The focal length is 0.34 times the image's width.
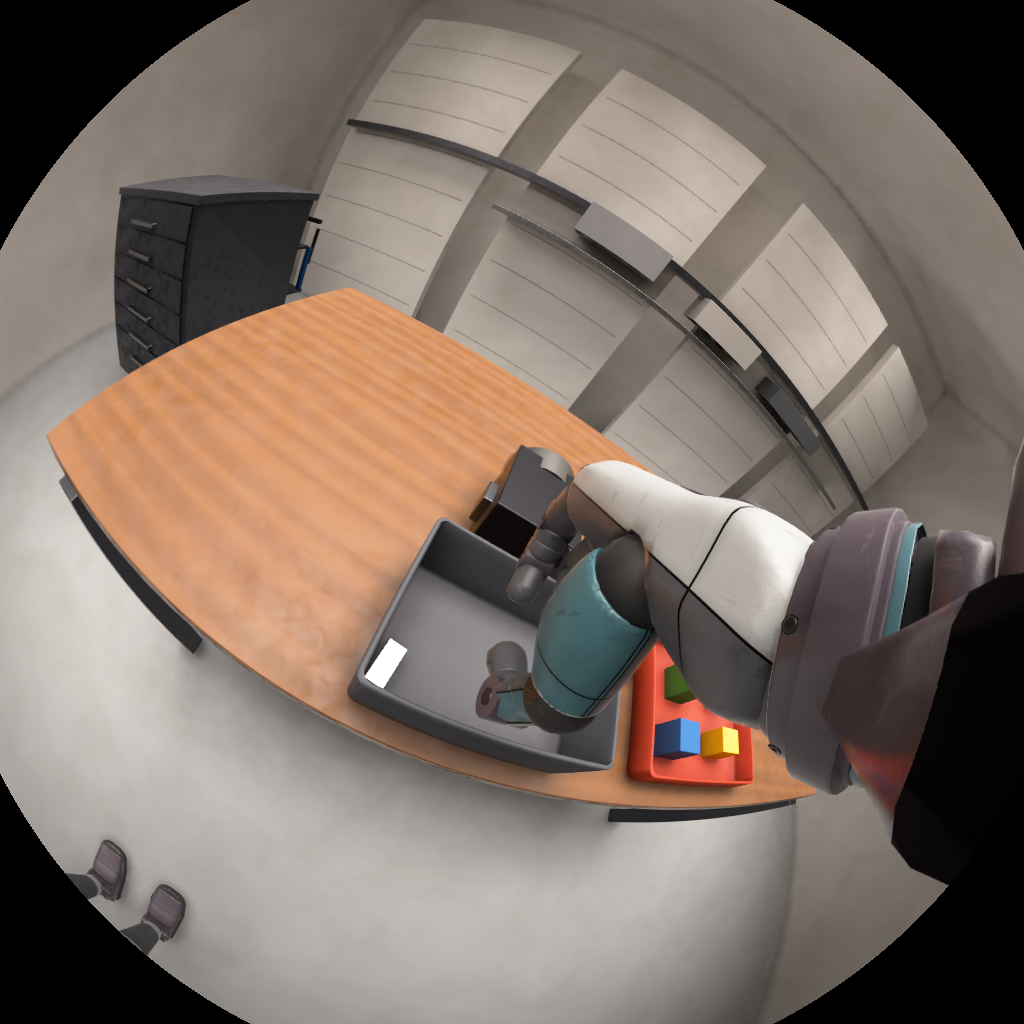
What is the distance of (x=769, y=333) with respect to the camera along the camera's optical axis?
63.70 inches

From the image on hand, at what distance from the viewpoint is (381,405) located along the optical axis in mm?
533

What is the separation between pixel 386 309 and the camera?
0.774m

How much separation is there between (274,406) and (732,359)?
7.669ft

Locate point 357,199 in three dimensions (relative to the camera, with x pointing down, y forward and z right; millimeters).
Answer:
(-2205, 1560, -1090)

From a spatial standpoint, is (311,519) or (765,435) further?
(765,435)

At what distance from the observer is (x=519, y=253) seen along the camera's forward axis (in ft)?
5.695

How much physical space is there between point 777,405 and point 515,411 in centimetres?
199.4

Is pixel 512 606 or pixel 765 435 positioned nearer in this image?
pixel 512 606

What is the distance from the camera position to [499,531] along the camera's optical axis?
39.0 cm

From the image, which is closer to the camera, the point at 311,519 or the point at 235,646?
the point at 235,646

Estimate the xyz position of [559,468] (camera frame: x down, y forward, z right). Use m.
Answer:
(-0.059, 0.464, 0.064)

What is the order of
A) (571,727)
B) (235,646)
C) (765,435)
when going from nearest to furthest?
(571,727), (235,646), (765,435)

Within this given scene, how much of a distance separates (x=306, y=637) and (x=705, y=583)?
0.335 meters

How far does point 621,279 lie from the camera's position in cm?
148.9

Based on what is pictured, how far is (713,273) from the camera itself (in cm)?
176.6

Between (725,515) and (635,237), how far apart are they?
2.025 m

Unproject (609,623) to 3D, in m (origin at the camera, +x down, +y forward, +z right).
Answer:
(0.031, 0.091, 0.027)

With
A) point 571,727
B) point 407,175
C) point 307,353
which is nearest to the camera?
point 571,727

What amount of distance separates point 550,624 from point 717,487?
2.877 m

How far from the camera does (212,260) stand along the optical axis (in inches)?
21.86

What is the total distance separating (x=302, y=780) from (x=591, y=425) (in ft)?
9.587

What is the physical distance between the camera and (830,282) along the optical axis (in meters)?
1.210
